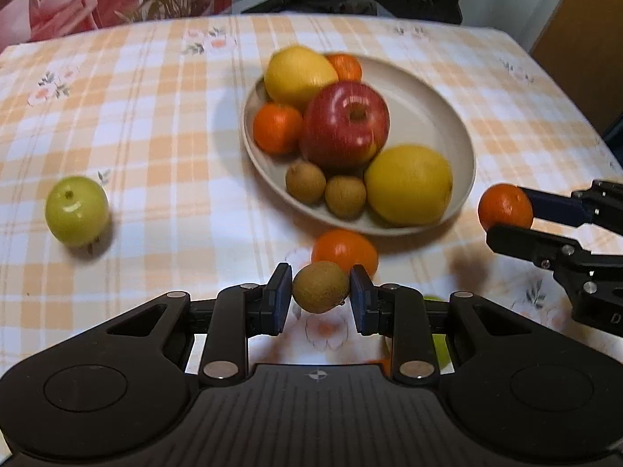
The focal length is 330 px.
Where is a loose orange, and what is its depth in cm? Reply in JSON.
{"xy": [346, 249], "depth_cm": 19.1}
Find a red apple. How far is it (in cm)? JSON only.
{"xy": [346, 129], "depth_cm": 21.2}
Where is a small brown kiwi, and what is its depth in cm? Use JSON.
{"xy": [319, 286], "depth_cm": 14.4}
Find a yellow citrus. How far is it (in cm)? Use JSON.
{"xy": [408, 185], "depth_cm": 20.2}
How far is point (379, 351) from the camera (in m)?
0.19
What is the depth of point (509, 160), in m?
0.31
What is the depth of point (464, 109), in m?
0.34
